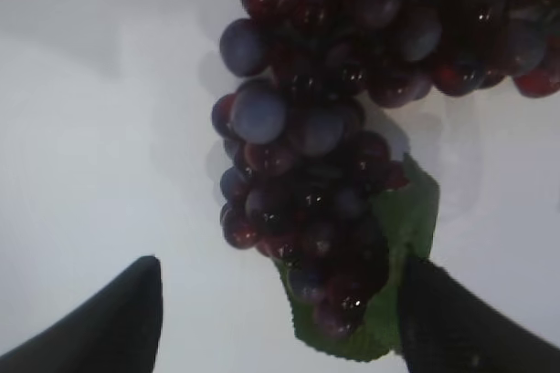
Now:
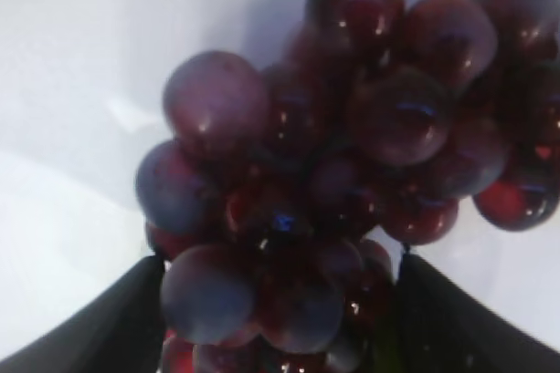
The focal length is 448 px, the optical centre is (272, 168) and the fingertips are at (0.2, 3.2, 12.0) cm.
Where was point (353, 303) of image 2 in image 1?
[360, 162]
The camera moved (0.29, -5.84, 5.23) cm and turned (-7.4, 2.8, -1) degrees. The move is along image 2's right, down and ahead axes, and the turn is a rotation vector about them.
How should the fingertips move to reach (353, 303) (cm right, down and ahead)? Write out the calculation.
Same point in image 1: (360, 162)
Lens distortion: small
Corrected for the turn = (360, 162) rotated by (7.4, -2.8, 1) degrees = (339, 105)
Parallax in y = 105 - 303 = -198 px
Pixels from centre = 105 - 168 = -63 px
Depth = (focal length * move down - pixels from centre * move ahead) / parallax = (448 * (-5.84) - (-63) * 5.23) / (-198) = (-2616.32 - (-329.49)) / (-198) = -2286.83 / (-198) = 11.5 cm
Right of the camera = (x - centre x) * depth / focal length = (353 - 272) * 11.5 / 448 = 2.1 cm
Down from the camera = (y - centre y) * depth / focal length = (303 - 168) * 11.5 / 448 = 3.5 cm
Offset = (right, down, depth) - fingertips = (2.1, 3.5, 11.5) - (0.2, 3.2, 12.0) = (1.9, 0.3, -0.5) cm
Would closing now pinch that exact spot? yes
